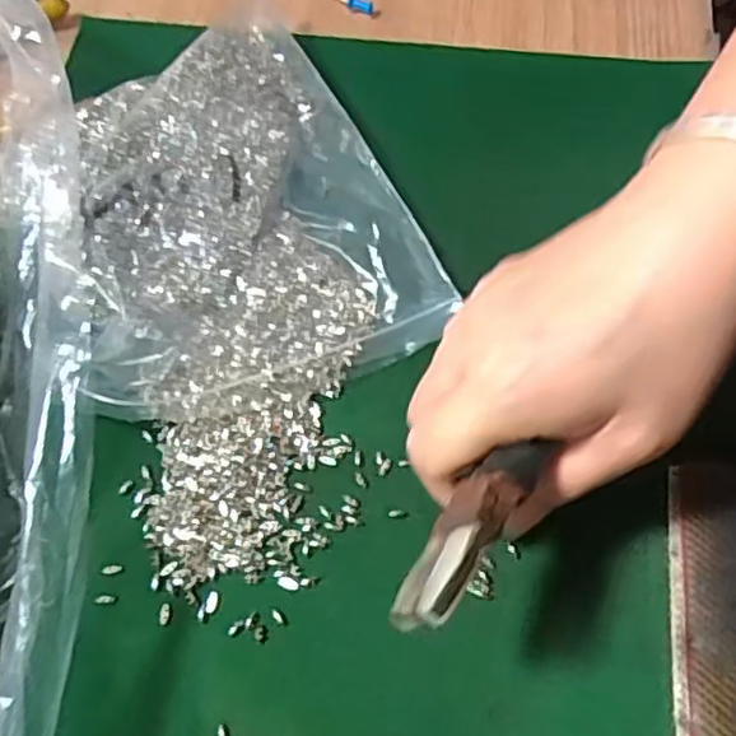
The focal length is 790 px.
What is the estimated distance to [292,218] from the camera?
330mm

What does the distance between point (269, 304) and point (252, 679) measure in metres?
0.135

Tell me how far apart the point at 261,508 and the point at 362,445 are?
0.141 ft

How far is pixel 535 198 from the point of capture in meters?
0.348

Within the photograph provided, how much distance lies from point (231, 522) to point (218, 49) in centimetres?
21.2

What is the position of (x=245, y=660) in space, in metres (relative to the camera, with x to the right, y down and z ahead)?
(-0.041, 0.096, 0.259)

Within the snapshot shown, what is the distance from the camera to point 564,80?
1.195 ft

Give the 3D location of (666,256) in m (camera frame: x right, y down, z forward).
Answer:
(0.077, -0.029, 0.202)

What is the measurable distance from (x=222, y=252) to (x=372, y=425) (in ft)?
0.297

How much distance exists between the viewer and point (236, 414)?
289 mm

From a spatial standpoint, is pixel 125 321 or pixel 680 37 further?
pixel 680 37

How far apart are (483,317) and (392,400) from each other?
0.082 m

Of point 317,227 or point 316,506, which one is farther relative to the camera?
point 317,227

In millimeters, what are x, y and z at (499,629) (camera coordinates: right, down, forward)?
(44, 87, 260)

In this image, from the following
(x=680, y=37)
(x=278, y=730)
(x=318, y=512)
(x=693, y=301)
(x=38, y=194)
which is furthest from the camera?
(x=680, y=37)

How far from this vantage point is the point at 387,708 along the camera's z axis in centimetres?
25.2

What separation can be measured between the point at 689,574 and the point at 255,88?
10.32 inches

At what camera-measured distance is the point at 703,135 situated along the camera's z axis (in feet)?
0.695

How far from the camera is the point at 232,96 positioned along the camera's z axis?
34.0 centimetres

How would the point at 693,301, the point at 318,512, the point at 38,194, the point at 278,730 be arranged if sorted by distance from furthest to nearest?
the point at 38,194 → the point at 318,512 → the point at 278,730 → the point at 693,301

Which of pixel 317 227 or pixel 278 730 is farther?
pixel 317 227

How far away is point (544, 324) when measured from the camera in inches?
8.08

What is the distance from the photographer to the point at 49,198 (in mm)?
309
